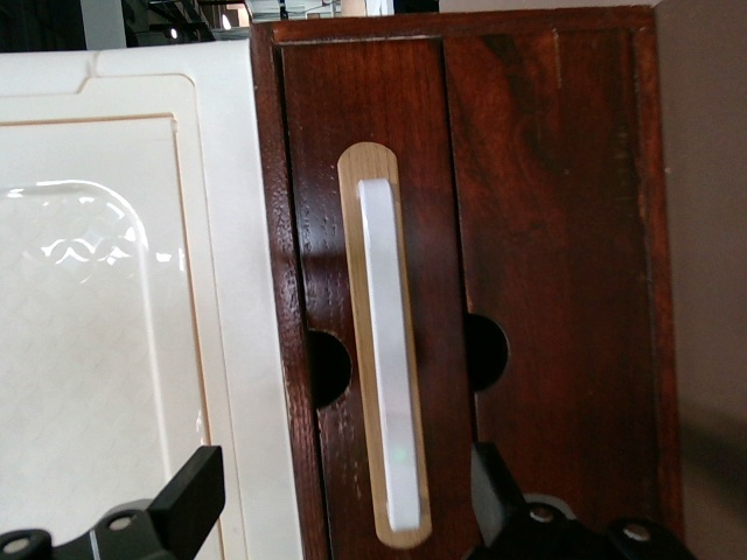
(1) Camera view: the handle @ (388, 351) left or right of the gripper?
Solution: Right.
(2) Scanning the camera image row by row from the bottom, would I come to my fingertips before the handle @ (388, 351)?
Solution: Yes.
